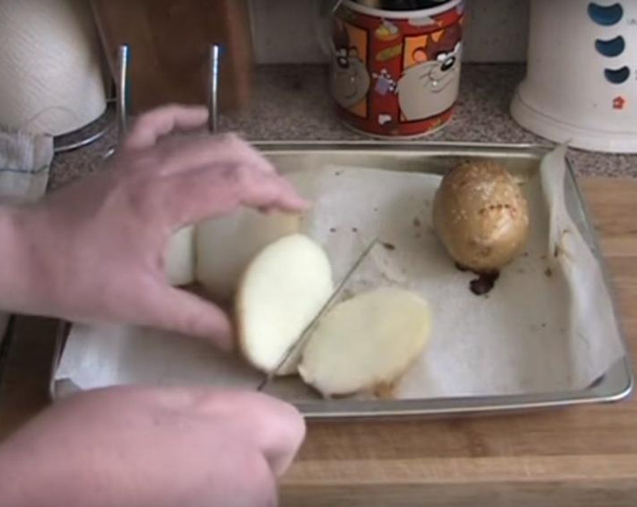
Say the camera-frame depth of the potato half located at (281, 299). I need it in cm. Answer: 108.3 cm
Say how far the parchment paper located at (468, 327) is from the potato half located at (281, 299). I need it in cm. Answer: 11.1 cm
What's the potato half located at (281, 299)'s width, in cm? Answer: 4.7 cm
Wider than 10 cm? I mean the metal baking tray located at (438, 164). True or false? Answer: true
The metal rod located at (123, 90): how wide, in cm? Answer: 0.6 cm
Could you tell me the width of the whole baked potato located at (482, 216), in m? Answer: 0.056 m
